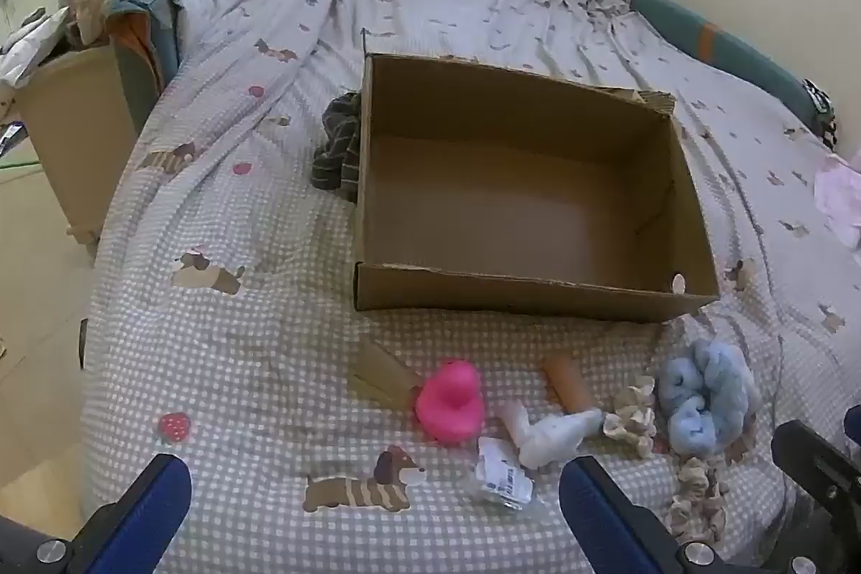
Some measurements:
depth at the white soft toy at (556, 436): 251 mm.
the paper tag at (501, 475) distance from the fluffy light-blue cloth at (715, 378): 185 mm.
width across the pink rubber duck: 44 mm.
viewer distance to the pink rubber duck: 271 mm.
